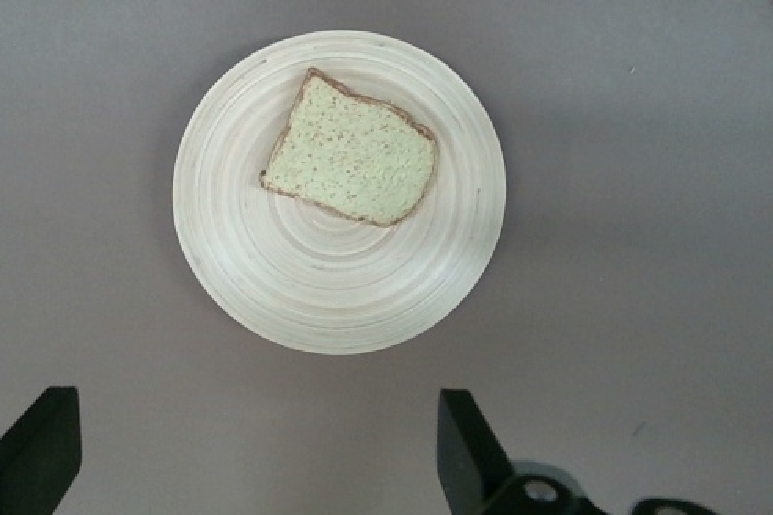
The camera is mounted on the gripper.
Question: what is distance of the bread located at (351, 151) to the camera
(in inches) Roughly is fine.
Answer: It's 22 inches away.

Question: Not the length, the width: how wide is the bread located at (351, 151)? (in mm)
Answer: 141 millimeters

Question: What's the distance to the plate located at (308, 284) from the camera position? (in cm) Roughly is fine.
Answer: Approximately 59 centimeters.

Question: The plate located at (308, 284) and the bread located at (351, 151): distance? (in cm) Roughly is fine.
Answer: Estimated: 14 centimeters.

